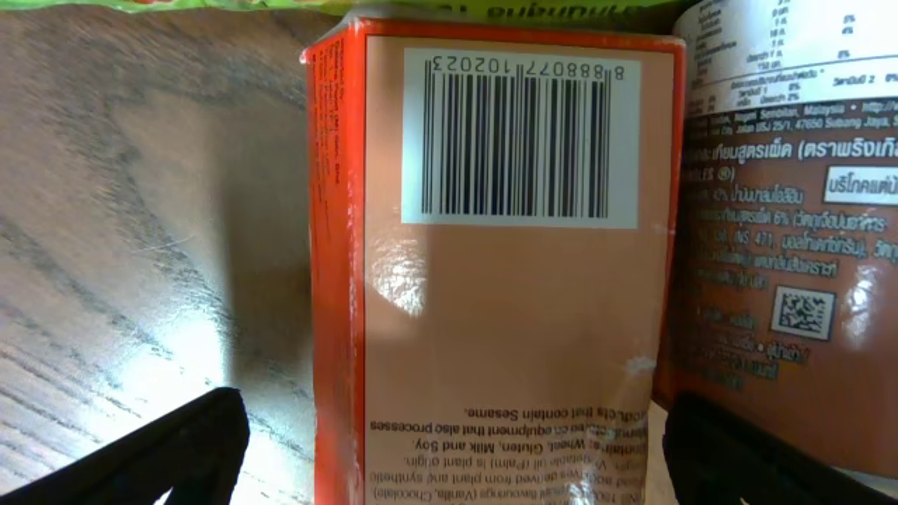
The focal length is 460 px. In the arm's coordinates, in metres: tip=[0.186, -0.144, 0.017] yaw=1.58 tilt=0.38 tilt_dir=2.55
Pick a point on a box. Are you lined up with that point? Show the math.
Box: pixel (494, 138)
Where the gripper would land: (447, 414)
Gap right in the image ≈ 0.003 m
Gap up in the image ≈ 0.054 m
Image right, in the arm's axes = (cos(yaw), sin(yaw)) = (cos(1.58), sin(1.58)) = (-0.009, 1.000)
Image up, in the arm's axes = (-sin(yaw), cos(yaw)) = (-1.000, -0.009)
Move = gap right × image right + gap up × image up = 0.003 × (-0.009, 1.000) + 0.054 × (-1.000, -0.009) = (-0.054, 0.003) m
Target = tip + move = (0.186, -0.144) + (-0.054, 0.003) = (0.132, -0.141) m
Length of the move = √((-0.054)² + 0.003²) = 0.054 m
Lined up (within 0.02 m)? 0.054 ≥ 0.02, so no
